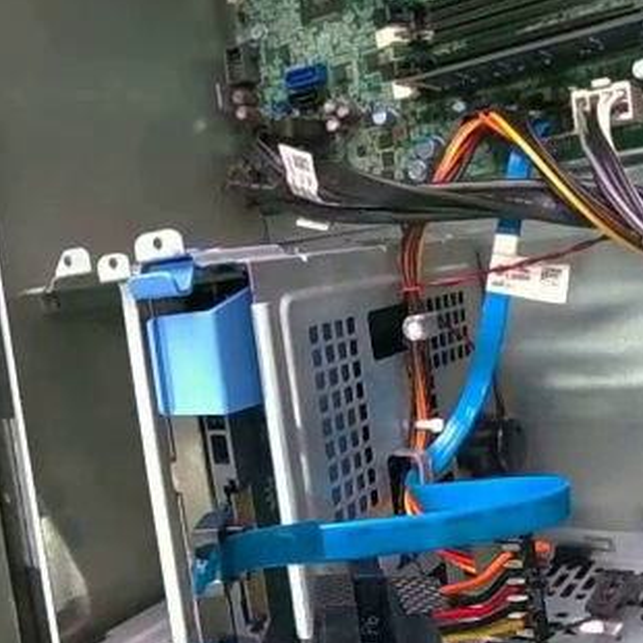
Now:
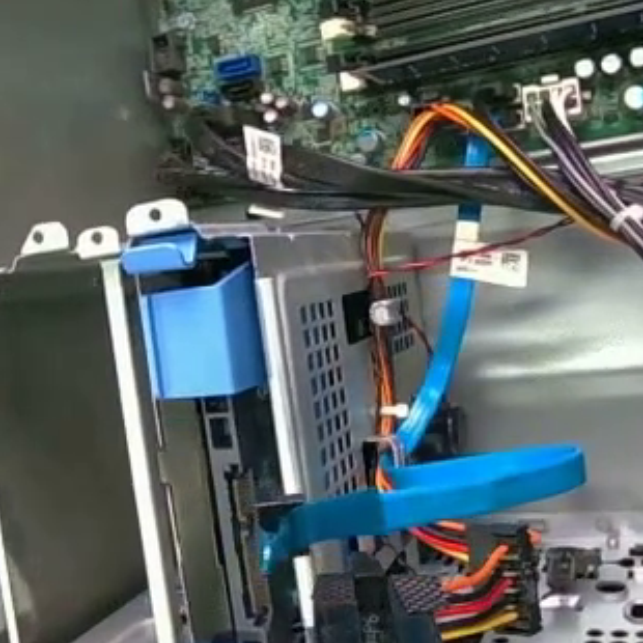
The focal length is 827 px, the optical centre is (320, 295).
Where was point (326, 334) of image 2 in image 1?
[344, 352]
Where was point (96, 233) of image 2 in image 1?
[112, 259]
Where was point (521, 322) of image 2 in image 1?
[587, 332]
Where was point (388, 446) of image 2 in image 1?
[416, 462]
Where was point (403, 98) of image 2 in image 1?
[457, 104]
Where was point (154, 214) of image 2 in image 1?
[157, 243]
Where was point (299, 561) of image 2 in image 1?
[292, 568]
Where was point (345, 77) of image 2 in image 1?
[395, 87]
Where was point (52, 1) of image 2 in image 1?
[117, 28]
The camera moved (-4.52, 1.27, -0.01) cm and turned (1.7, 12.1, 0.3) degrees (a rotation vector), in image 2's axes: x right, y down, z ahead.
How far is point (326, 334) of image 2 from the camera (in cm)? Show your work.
Same point in image 1: (344, 352)
Lens distortion: small
Without the rotation = (344, 352) rotated by (-1.7, -12.1, -0.3) degrees = (168, 378)
Shift in x = 168 − 326 = -158 px
Pixels from centre = 168 − 320 = -152 px
Depth = (focal length × move right − pixels from centre × move ahead) ÷ shift = (827 × (-4.52) − (-152) × (-0.01)) ÷ (-158) = (-3738.04 − 1.52) ÷ (-158) = -3739.56 ÷ (-158) = 23.7 cm
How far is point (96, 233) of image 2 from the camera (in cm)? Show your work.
Same point in image 1: (112, 259)
Lens distortion: small
Without the rotation = (112, 259) rotated by (-1.7, -12.1, -0.3) degrees = (-87, 283)
Shift in x = -87 − 96 = -183 px
Pixels from centre = -87 − 320 = -407 px
Depth = (focal length × move right − pixels from centre × move ahead) ÷ shift = (827 × (-4.52) − (-407) × (-0.01)) ÷ (-183) = (-3738.04 − 4.07) ÷ (-183) = -3742.11 ÷ (-183) = 20.4 cm
